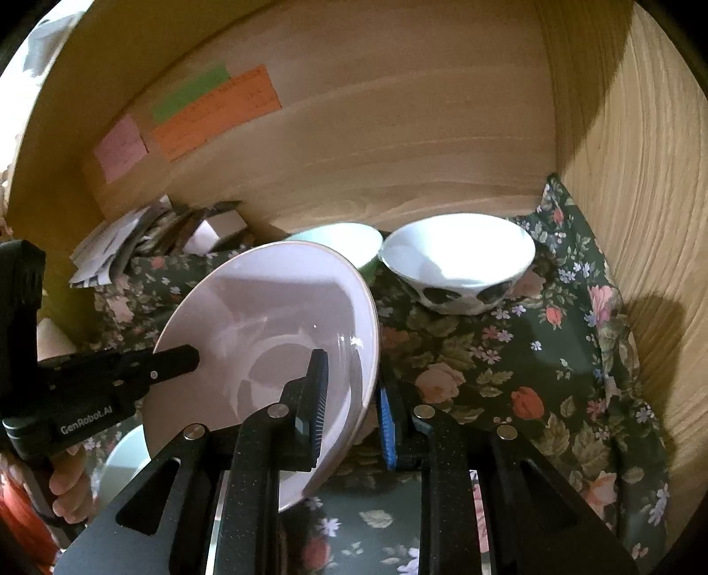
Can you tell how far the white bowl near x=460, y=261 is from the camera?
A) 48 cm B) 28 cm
B)
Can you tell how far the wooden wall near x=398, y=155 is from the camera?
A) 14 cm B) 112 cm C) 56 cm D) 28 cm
D)
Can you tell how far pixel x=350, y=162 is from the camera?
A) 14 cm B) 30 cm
B)
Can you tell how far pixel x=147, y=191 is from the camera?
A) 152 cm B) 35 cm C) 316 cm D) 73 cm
B)
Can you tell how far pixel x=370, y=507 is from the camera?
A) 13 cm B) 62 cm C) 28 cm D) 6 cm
A)
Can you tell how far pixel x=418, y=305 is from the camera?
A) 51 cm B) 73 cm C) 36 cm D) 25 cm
D)
